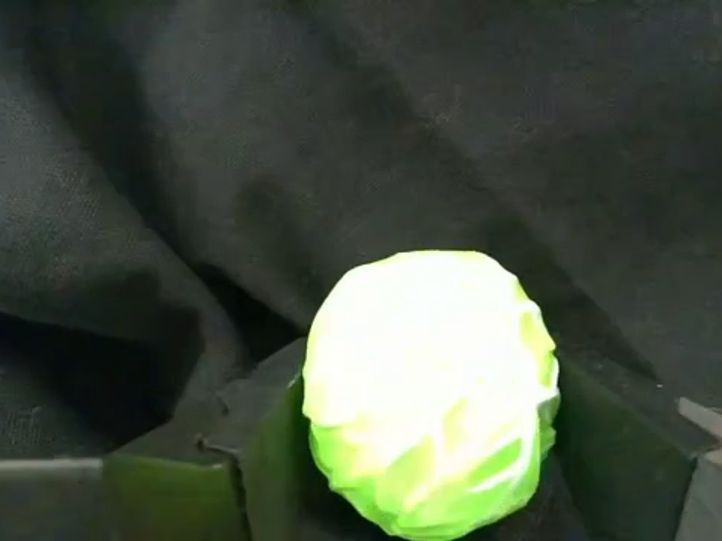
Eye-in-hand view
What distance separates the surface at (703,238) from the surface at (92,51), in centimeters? I'd say 13.0 cm.
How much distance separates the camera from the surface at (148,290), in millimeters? Roughly 95 mm.
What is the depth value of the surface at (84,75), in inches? Close to 3.9 in.
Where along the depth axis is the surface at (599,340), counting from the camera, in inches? 4.1 in from the camera.
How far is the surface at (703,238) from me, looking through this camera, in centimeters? 9.8 cm or so.
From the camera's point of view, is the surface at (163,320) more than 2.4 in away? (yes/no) yes
